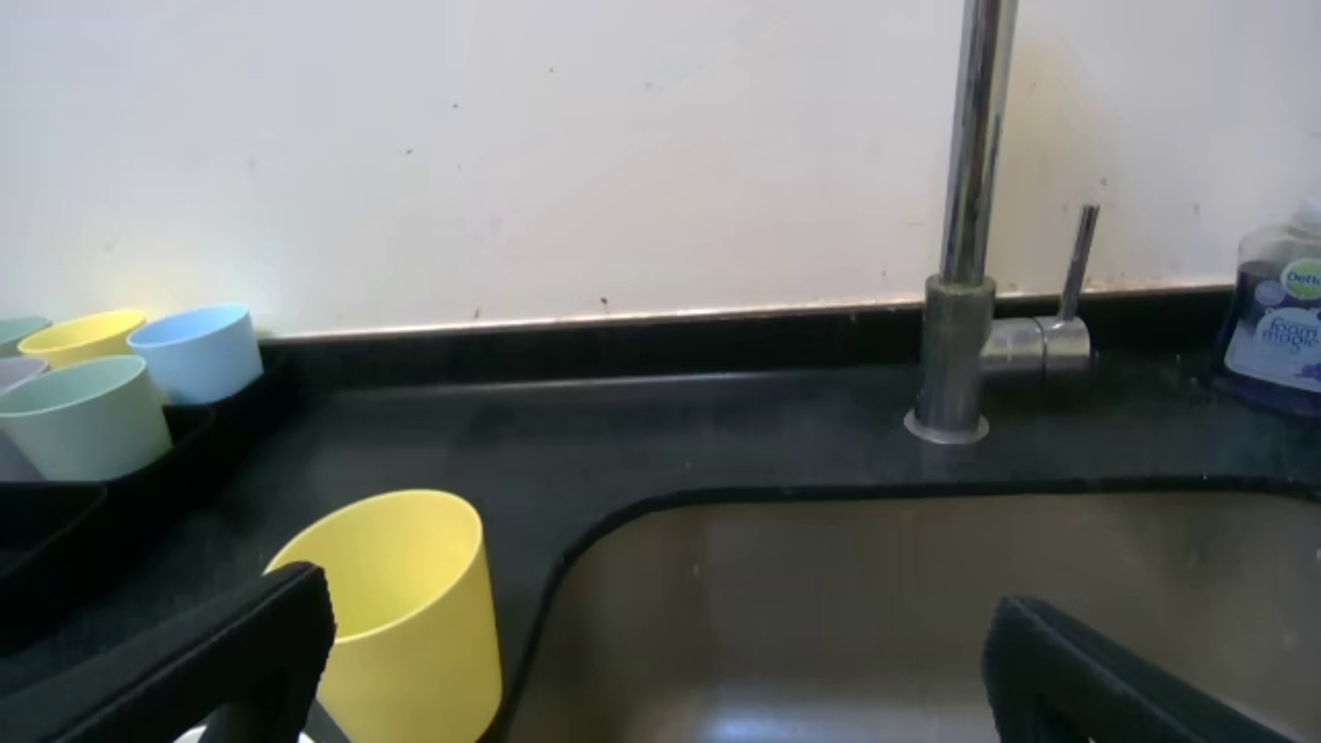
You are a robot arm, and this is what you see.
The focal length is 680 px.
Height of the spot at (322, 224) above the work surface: 131 mm
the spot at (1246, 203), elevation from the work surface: 89 mm
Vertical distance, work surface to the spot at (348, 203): 144 mm
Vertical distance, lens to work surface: 238 mm
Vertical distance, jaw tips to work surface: 162 mm
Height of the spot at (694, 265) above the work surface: 79 mm
